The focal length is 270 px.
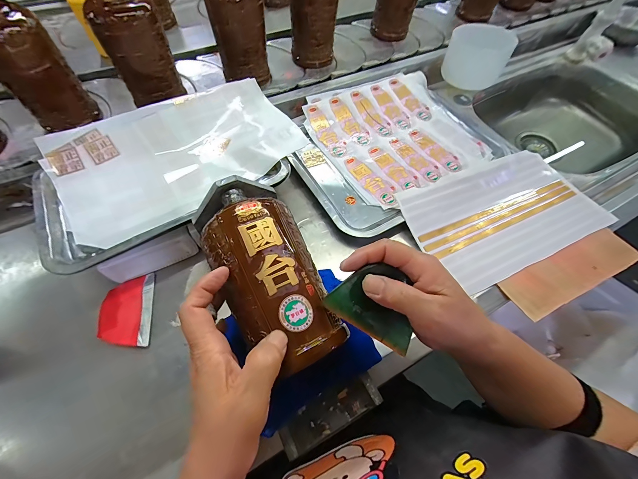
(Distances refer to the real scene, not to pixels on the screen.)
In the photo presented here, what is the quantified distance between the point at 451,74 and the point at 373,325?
63.0 cm

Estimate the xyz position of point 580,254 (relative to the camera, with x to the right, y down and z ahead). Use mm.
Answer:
(374, 22, 389)

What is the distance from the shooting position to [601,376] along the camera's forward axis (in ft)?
2.773

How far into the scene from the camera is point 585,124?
2.305 feet

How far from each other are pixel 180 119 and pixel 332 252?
1.034 feet

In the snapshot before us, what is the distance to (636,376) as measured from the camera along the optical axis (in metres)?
0.806

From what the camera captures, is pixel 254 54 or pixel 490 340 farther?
pixel 254 54

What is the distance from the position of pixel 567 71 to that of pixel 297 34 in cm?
81.1

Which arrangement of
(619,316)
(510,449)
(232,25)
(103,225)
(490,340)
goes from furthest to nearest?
(619,316) → (232,25) → (103,225) → (490,340) → (510,449)

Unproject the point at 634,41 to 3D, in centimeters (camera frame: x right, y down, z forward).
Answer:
(103.8, -65.0, 89.4)

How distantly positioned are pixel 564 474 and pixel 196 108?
0.555 meters

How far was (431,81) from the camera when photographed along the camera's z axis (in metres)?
0.643

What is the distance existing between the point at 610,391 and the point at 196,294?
1252 mm

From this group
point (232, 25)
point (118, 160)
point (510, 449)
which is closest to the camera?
point (510, 449)

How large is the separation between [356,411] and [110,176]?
0.434 metres

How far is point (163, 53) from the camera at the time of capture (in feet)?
1.388

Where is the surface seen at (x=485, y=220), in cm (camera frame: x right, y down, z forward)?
(25.4, -2.9, 41.5)

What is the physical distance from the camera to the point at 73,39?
1.897 ft

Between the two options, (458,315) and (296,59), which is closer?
(458,315)

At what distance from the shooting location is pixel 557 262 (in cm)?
38.4

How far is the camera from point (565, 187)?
463 mm

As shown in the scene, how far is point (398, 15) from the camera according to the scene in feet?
2.042

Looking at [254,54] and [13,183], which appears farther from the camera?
[254,54]
